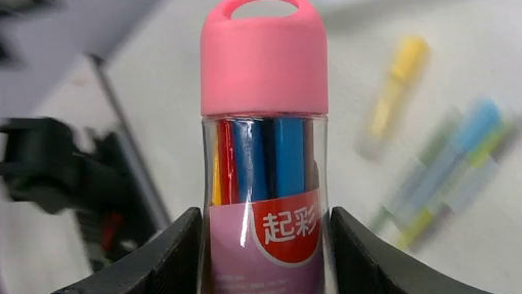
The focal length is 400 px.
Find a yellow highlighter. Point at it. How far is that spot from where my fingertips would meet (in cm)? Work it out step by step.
Where the fingertips would meet: pixel (268, 206), depth ≈ 14.9 cm
Yellow highlighter: pixel (412, 51), depth ≈ 33.8 cm
Ahead = object depth − fingertip depth = 33.8 − 14.9 = 18.9 cm
Right of the fingertips ≈ 12.0 cm
Down from the fingertips ≈ -10.7 cm
Straight-line distance = √(ahead² + right² + down²) = √(18.9² + 12.0² + (-10.7)²) = 24.8 cm
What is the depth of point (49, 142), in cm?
40.4
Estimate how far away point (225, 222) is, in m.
0.123
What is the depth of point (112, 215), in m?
0.464
